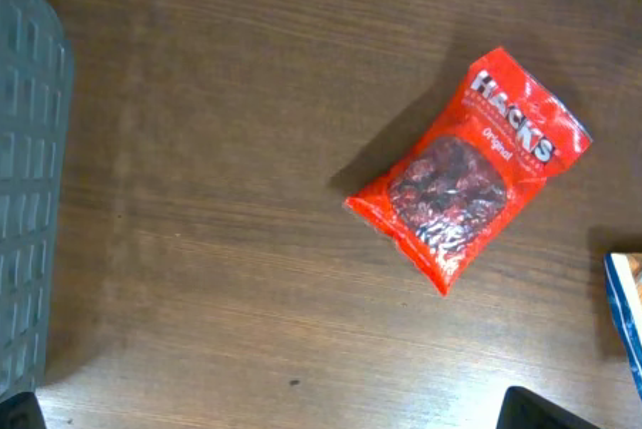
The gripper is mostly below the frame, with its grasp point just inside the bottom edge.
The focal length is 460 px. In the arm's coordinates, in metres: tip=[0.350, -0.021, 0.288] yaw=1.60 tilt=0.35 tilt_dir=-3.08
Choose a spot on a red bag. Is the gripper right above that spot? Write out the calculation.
Red bag: pixel (466, 164)
Spot straight below the gripper: (277, 253)
Error right in the picture ≈ 0.142 m
Error up in the picture ≈ 0.073 m
Picture right, in the arm's axes = (cos(yaw), sin(yaw)) = (cos(1.60), sin(1.60)) = (-0.029, 1.000)
Picture up, in the arm's axes = (-sin(yaw), cos(yaw)) = (-1.000, -0.029)
Move = error right × picture right + error up × picture up = 0.142 × (-0.029, 1.000) + 0.073 × (-1.000, -0.029) = (-0.077, 0.140) m
Goal = tip + move = (0.350, -0.021) + (-0.077, 0.140) = (0.273, 0.119) m
Length of the move = √((-0.077)² + 0.140²) = 0.160 m
Lined up (within 0.02 m)? 0.160 ≥ 0.02, so no
